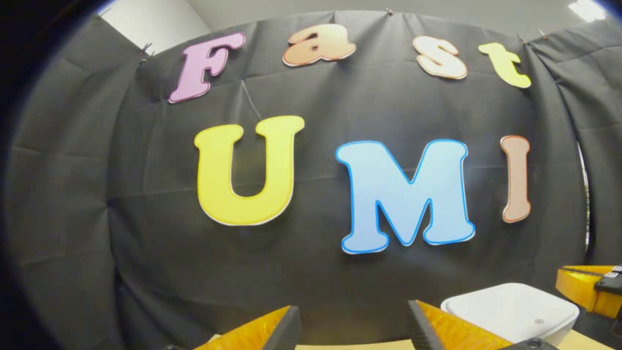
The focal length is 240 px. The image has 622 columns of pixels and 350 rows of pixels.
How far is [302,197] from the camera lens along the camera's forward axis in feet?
2.370

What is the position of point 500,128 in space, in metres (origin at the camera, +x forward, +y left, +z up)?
(0.683, -0.725, 0.242)

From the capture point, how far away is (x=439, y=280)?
23.98 inches

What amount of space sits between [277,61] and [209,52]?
392 mm

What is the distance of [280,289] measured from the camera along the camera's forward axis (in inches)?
26.33

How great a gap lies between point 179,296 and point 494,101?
155.5 cm

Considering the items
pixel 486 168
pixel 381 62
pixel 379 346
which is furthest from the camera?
pixel 381 62

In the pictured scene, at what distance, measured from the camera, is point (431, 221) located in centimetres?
64.9

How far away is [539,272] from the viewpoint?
1.751ft

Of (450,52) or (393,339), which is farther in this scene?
(450,52)

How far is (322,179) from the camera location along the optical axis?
2.389 feet

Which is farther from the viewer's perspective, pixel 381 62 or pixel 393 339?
pixel 381 62

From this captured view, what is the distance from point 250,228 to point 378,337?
0.608 m

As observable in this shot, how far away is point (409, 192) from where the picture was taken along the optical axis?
0.679 meters

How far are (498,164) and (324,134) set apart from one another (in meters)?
0.648

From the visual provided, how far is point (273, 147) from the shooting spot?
2.483 feet

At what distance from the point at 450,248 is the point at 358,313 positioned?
396 mm

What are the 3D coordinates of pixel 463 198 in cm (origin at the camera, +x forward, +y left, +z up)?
(64.5, -49.6, -7.6)

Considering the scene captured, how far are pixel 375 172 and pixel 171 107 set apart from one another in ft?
2.946

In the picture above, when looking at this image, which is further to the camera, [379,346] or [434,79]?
[434,79]

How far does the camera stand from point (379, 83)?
784 millimetres

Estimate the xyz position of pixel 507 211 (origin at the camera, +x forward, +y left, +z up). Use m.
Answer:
(0.595, -0.677, -0.125)

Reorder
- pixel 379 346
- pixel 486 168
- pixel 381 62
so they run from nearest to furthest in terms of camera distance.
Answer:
pixel 379 346
pixel 486 168
pixel 381 62
